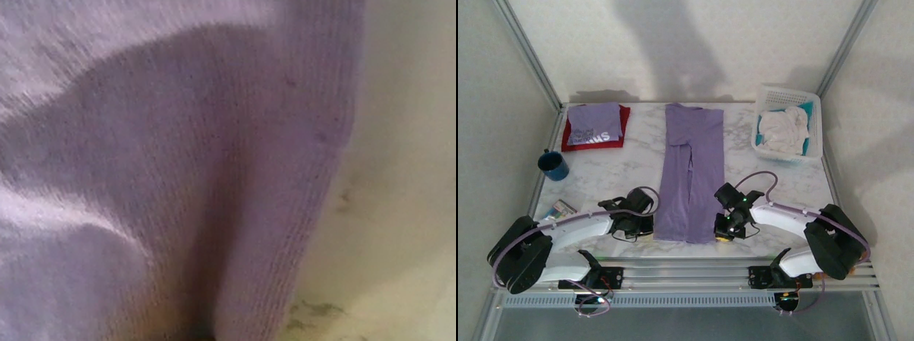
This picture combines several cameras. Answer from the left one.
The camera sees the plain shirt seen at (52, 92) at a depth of 3 inches.
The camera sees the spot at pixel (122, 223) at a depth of 3 inches.
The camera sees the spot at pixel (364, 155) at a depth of 3 inches.
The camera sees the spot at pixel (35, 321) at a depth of 4 inches.
